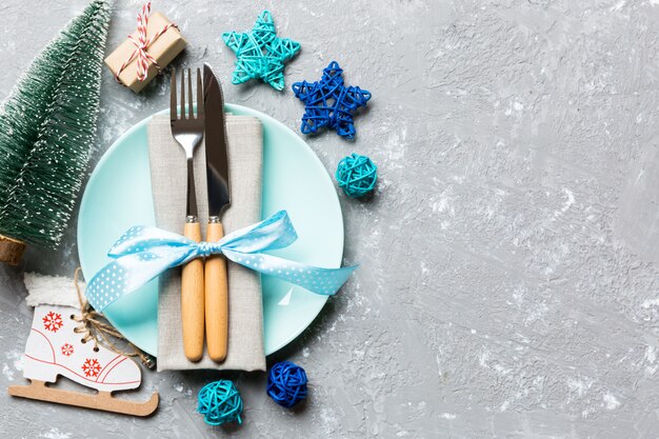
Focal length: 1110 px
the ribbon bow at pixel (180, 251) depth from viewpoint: 81.6 cm.
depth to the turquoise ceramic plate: 86.0 cm.
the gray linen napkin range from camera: 83.5 cm.
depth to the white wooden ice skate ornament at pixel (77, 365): 86.5 cm.
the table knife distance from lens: 83.0 cm.
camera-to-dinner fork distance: 82.4 cm.
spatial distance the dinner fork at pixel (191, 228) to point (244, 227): 4.0 cm.
